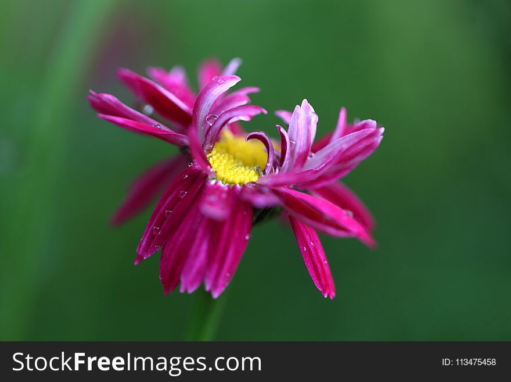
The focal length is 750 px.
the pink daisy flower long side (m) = 0.056
